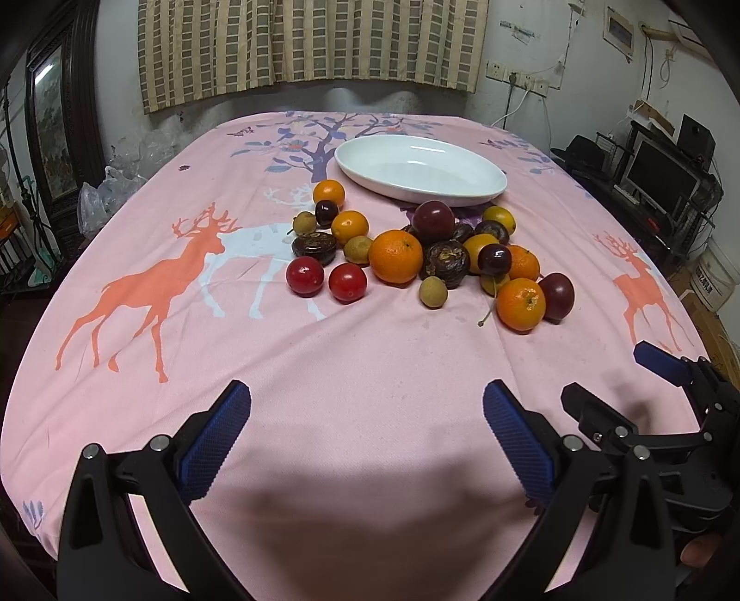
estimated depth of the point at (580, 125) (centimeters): 94.0
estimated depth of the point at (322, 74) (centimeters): 78.5
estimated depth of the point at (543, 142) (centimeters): 105.3
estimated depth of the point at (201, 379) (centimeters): 17.0
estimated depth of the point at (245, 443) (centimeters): 14.5
